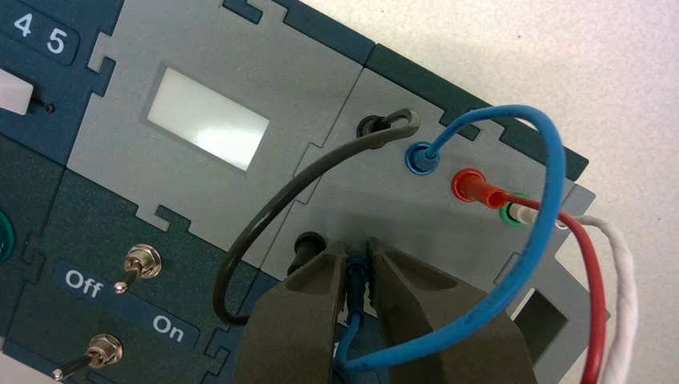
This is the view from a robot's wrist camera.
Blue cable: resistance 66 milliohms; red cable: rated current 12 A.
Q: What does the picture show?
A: A gripper holds the plug of a blue cable over a puzzle-piece-patterned task panel with toggle switches, a display and several coloured cables.
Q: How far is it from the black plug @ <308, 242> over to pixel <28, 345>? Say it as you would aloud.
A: Sixteen centimetres.
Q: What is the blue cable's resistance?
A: 66 milliohms
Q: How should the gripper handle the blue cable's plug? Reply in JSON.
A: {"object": "blue cable plug", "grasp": "hold the plug body, not the wire", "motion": "move it straight in or out of the socket", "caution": "avoid snagging the other cables"}
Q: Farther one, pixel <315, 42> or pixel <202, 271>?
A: Pixel <202, 271>.
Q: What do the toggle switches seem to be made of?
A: They seem to be made of shiny metal.
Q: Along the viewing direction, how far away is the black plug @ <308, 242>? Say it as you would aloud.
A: Fourteen centimetres.
